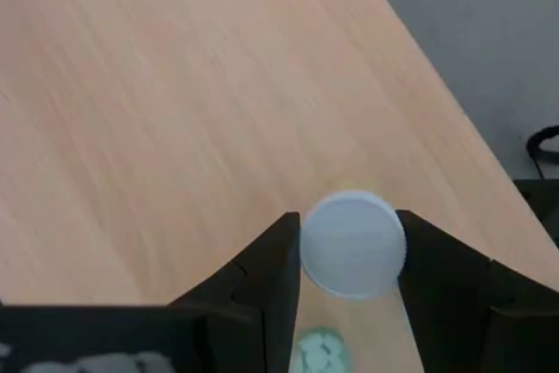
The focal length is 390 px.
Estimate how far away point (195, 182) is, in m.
0.153
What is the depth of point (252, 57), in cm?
15.5
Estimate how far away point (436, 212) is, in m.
0.154
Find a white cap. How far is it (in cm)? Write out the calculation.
Pixel: (351, 230)
Edge pixels: (352, 191), (352, 298)
Size in the image = 298 - 191 = 107 px
Physical size: about 2.6 cm
Distance = focal length * physical size / size in the image = 390 * 2.6 / 107 = 9.5 cm
